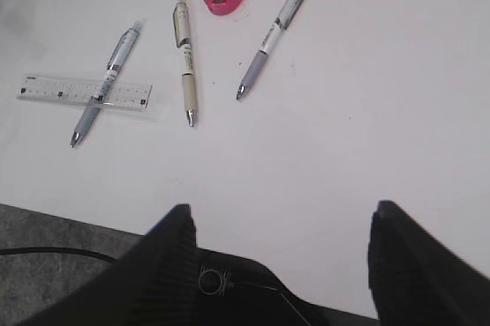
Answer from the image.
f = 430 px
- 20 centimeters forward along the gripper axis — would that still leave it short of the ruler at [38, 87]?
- Yes
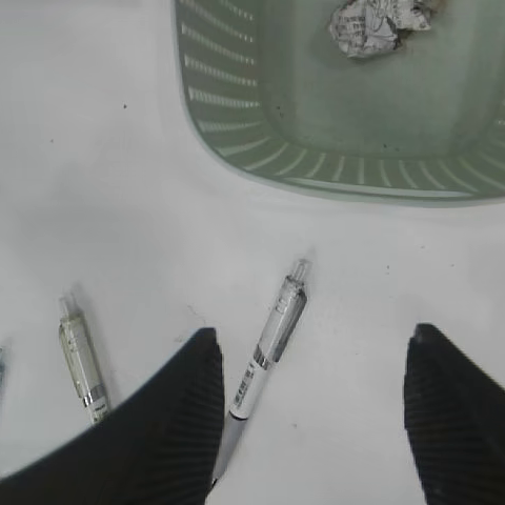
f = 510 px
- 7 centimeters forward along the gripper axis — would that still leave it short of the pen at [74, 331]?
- Yes
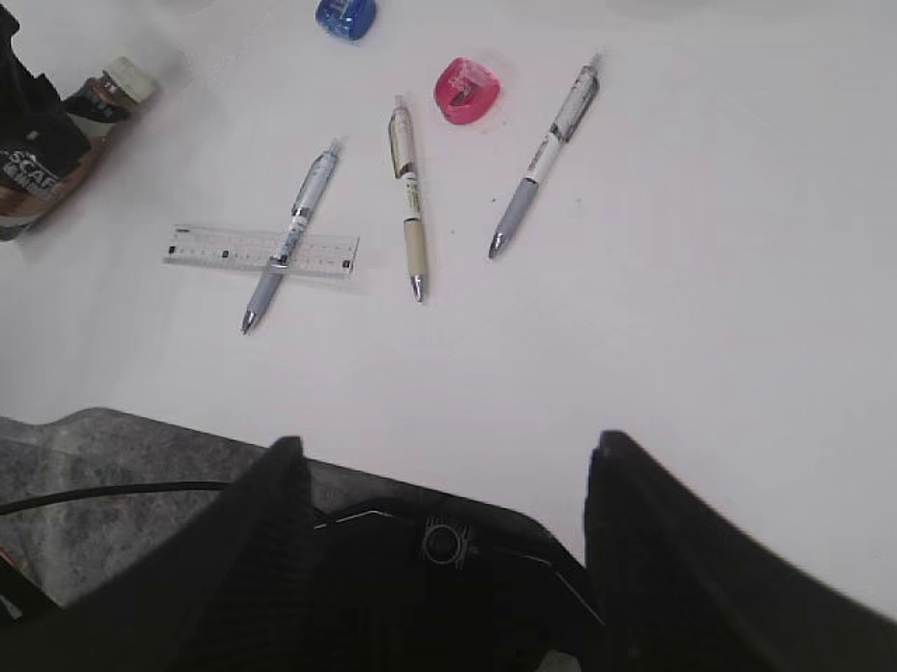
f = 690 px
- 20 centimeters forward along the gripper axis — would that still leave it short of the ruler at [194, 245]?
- Yes
